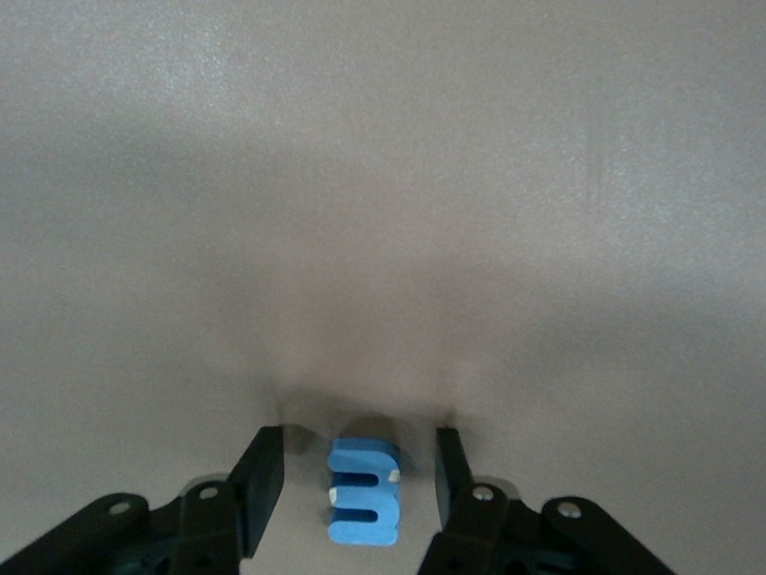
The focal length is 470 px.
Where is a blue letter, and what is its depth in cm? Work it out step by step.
Pixel: (363, 490)
Endpoints: (364, 436), (364, 545)
Span in pixels = 545 − 436 = 109 px
Real span ≈ 3.8 cm
Depth = focal length × real span / span in pixels = 470 × 3.8 / 109 = 16.4 cm
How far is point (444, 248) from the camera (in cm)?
14.2
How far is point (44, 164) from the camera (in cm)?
14.1
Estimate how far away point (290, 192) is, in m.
0.140
